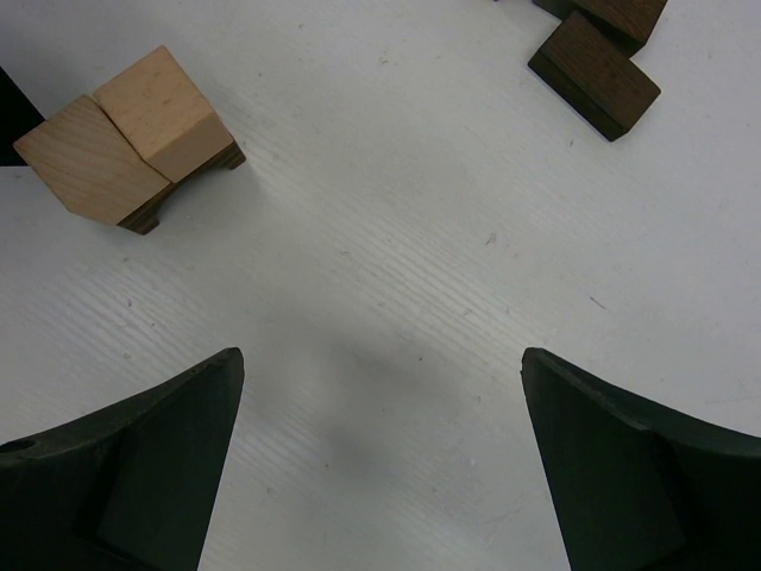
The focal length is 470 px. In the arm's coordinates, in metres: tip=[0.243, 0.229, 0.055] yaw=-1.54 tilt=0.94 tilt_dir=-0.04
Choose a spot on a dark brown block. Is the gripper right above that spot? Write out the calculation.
Dark brown block: at (579, 64)
Where the gripper would land: (374, 340)
Error right in the picture ≈ 0.098 m
Error up in the picture ≈ 0.131 m
Picture right, in the arm's axes = (cos(yaw), sin(yaw)) = (cos(-1.54), sin(-1.54)) = (0.031, -1.000)
Picture up, in the arm's axes = (-sin(yaw), cos(yaw)) = (1.000, 0.031)
Move = error right × picture right + error up × picture up = 0.098 × (0.031, -1.000) + 0.131 × (1.000, 0.031) = (0.134, -0.094) m
Goal = tip + move = (0.243, 0.229) + (0.134, -0.094) = (0.377, 0.135) m
Length of the move = √(0.134² + (-0.094)²) = 0.164 m
Lined up (within 0.02 m)? 0.164 ≥ 0.02, so no
